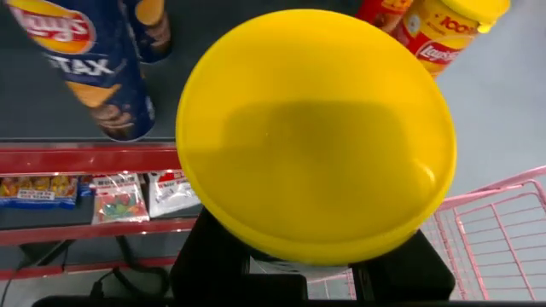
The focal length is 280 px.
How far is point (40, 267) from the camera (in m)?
0.964
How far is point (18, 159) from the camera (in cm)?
32.9
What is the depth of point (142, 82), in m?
0.293
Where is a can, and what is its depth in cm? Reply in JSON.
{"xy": [77, 28], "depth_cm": 19.7}
